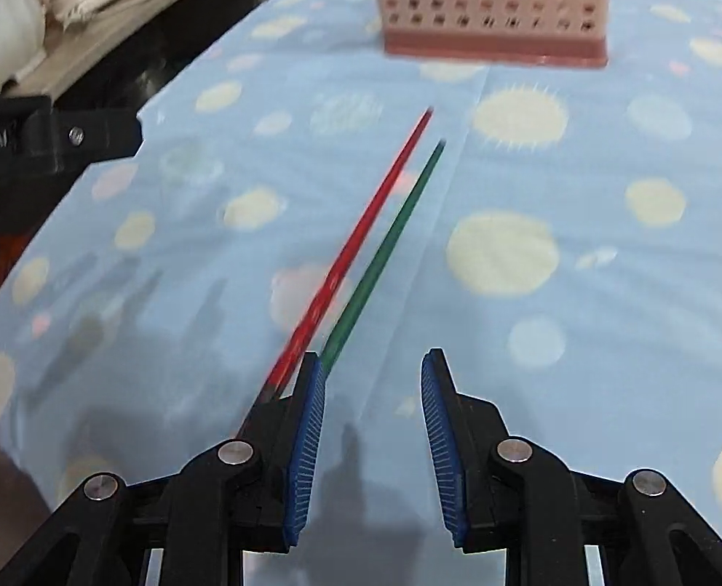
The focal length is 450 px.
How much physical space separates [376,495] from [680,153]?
25.2 centimetres

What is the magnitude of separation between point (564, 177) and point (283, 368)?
0.177m

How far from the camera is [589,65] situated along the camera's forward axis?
27.5 cm

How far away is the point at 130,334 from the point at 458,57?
0.304 metres

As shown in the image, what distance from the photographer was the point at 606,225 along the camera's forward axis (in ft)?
0.663

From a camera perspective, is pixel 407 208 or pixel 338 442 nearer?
pixel 338 442

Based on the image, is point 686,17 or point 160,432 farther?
point 686,17

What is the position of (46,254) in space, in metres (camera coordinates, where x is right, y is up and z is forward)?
(-0.251, 0.025, 0.295)

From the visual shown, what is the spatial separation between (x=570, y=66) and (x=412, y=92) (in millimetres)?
124

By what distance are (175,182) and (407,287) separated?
0.645 feet

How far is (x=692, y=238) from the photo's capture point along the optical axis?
18.4 centimetres

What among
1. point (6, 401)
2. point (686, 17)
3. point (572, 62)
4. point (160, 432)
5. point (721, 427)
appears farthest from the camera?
point (686, 17)

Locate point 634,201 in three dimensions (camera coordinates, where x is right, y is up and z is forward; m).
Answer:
(0.146, 0.047, 0.205)

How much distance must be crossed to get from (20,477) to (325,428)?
19.5 centimetres

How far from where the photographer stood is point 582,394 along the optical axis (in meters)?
0.163

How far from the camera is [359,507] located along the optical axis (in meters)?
0.160

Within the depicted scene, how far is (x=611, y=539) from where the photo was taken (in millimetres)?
65

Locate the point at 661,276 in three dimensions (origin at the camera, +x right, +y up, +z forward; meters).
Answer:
(0.142, 0.005, 0.179)

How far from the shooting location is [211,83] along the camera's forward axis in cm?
38.1

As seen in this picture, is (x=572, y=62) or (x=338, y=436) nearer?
(x=338, y=436)

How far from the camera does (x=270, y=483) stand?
7.7 cm

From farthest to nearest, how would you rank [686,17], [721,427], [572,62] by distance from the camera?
[686,17]
[572,62]
[721,427]

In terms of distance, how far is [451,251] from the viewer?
0.710ft
